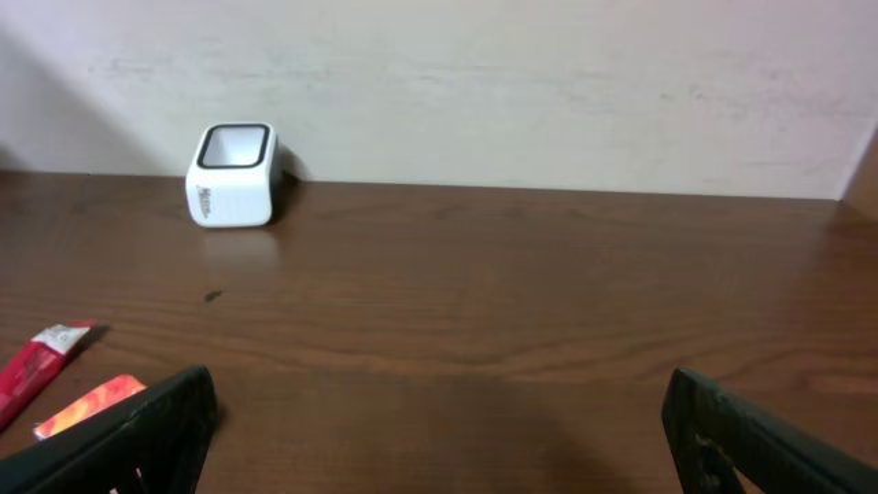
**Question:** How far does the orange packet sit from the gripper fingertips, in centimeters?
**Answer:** ~26.0cm

